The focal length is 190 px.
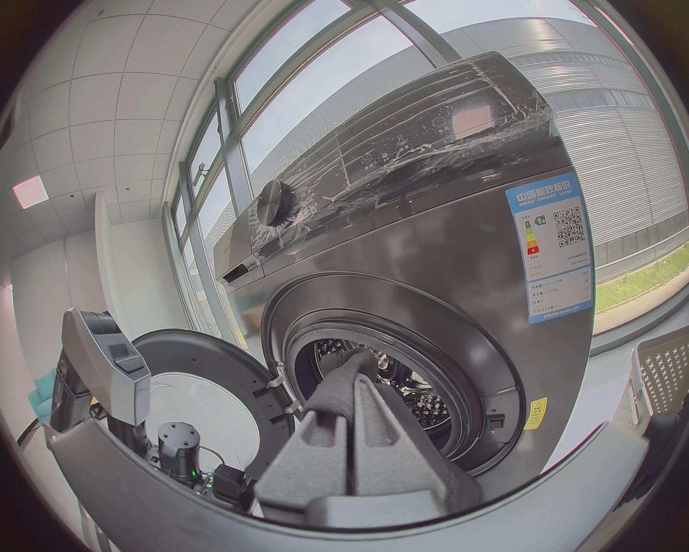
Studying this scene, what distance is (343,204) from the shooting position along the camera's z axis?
17.0 centimetres

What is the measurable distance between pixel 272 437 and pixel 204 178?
99.95 inches

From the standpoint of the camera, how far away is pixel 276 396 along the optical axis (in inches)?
13.51

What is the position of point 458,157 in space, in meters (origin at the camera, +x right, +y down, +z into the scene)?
(0.085, -0.088, 0.111)

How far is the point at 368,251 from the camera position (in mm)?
178

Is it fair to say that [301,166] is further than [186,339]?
No

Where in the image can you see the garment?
[340, 385]

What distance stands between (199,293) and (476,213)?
3.602 meters

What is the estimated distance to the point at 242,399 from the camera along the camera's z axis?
312 millimetres

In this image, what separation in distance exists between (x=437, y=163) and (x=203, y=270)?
9.593 feet

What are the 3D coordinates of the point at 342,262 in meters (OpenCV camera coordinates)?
(-0.001, -0.014, 0.196)

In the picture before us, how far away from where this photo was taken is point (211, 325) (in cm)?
261.7

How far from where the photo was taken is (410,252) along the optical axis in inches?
6.17

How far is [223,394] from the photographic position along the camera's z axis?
29.8 centimetres

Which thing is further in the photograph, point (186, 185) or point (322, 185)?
point (186, 185)

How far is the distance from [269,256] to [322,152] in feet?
0.517

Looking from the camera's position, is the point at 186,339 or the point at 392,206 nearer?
the point at 392,206

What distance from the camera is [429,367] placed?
0.180m
